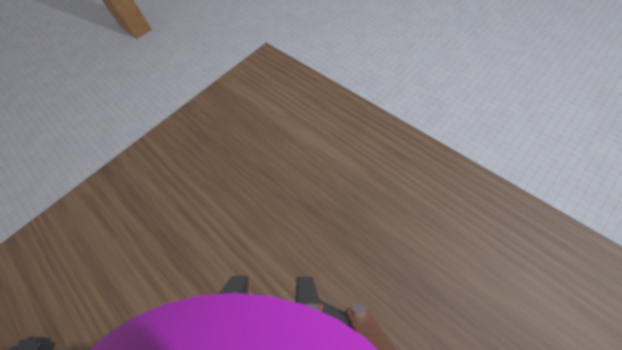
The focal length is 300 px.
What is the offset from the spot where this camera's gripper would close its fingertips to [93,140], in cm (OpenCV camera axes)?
(-91.9, -19.7, 115.7)

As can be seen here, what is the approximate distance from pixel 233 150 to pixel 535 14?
5.566 feet

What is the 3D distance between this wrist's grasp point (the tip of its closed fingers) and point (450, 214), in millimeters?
225

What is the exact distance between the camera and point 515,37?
52.11 inches

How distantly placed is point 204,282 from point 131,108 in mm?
1348

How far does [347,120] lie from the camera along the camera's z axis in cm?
35.6

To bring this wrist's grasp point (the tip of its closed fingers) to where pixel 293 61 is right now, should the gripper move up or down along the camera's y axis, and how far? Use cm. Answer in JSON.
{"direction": "up", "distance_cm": 20.7}

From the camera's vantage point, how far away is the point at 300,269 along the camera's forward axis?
0.28m

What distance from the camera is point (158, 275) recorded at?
0.29 metres

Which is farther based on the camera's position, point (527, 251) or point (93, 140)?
point (93, 140)

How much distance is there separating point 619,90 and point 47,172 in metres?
2.28

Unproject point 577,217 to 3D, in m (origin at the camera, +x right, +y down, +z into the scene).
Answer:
(0.831, 0.132, 0.925)

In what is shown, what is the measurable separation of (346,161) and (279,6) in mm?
1583

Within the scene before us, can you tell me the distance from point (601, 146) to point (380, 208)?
1198 mm

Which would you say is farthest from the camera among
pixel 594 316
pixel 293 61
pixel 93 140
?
pixel 93 140

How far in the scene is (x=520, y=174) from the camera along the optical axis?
1.01 meters

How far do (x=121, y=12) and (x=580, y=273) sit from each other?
1908 millimetres

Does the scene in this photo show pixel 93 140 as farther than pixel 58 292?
Yes

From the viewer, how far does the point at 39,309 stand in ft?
0.93

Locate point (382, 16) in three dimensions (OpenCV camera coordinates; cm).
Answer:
(35.7, -79.5, 148.6)

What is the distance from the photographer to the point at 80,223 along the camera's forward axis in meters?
0.33

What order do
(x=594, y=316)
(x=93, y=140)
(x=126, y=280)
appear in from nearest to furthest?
(x=594, y=316)
(x=126, y=280)
(x=93, y=140)

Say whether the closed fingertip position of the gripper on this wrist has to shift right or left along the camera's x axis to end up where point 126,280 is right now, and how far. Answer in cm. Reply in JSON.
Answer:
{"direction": "left", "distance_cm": 16.3}

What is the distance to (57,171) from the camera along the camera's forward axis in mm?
1217

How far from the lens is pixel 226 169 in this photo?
0.34 metres

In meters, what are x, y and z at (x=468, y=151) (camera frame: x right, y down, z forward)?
(0.571, -0.086, 1.074)
